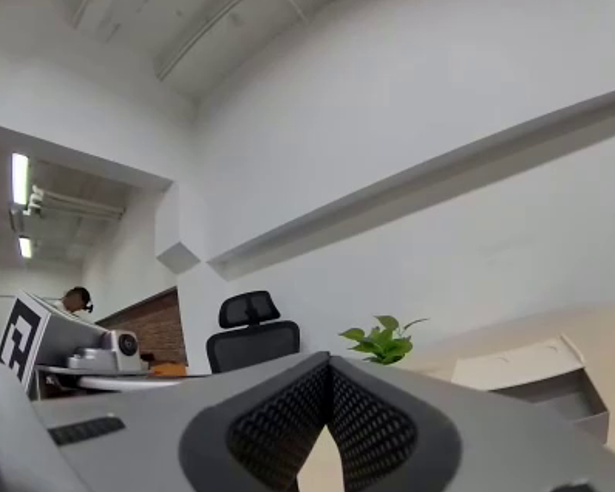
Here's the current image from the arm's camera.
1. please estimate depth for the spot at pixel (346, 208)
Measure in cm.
122 centimeters
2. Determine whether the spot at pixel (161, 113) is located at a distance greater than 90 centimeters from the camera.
Yes
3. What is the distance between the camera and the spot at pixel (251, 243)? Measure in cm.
144 centimeters
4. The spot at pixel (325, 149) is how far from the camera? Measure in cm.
115 centimeters
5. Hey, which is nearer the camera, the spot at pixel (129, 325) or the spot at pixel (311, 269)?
The spot at pixel (311, 269)
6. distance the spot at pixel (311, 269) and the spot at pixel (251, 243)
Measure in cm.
42 centimeters
